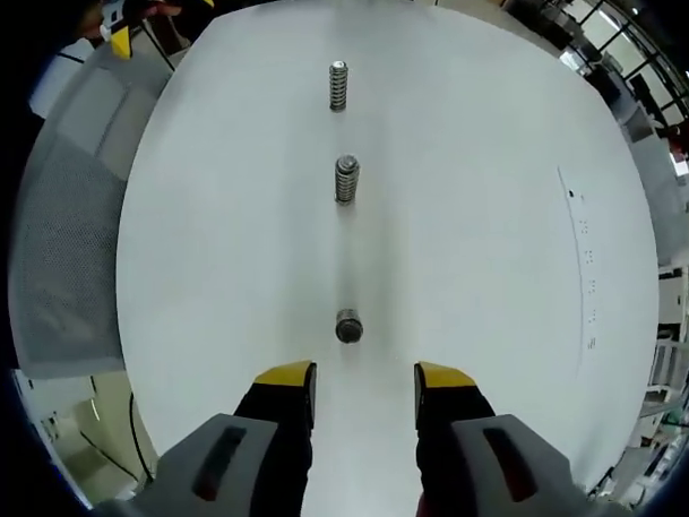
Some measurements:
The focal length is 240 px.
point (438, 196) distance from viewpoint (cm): 20.0
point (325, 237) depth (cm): 19.2
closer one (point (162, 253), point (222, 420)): point (222, 420)
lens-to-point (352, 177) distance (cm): 14.9
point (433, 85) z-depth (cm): 22.2
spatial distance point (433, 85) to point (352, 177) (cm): 20.2
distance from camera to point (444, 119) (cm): 21.4
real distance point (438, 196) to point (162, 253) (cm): 27.0
